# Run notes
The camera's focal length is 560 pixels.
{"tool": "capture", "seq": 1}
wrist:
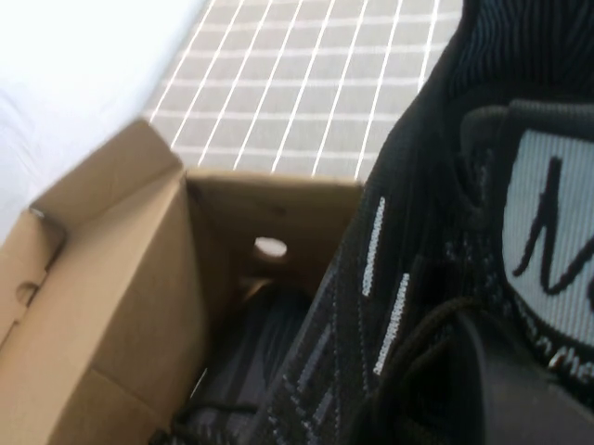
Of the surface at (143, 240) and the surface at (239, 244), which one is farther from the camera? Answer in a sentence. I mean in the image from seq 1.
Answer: The surface at (239, 244) is farther.
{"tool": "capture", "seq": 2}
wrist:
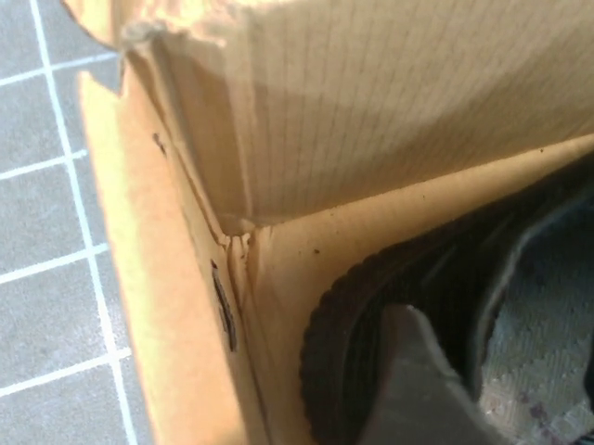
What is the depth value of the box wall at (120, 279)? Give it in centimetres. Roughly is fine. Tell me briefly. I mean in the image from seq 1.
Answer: 33 centimetres, roughly.
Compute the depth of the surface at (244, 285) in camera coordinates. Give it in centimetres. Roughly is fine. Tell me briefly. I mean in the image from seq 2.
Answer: About 21 centimetres.
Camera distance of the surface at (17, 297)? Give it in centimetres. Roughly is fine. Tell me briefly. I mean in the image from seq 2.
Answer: Looks like 22 centimetres.
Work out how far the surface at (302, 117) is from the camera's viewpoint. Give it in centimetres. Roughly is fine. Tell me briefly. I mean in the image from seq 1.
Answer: Close to 55 centimetres.
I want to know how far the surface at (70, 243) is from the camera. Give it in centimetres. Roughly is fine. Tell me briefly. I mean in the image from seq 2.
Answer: Roughly 22 centimetres.
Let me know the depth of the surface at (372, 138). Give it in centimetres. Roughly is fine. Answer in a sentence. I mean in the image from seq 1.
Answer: Its depth is about 51 centimetres.
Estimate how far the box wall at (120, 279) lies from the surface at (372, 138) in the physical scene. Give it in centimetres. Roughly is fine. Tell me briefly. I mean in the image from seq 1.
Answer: About 27 centimetres apart.
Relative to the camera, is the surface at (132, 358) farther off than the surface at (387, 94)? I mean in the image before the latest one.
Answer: No
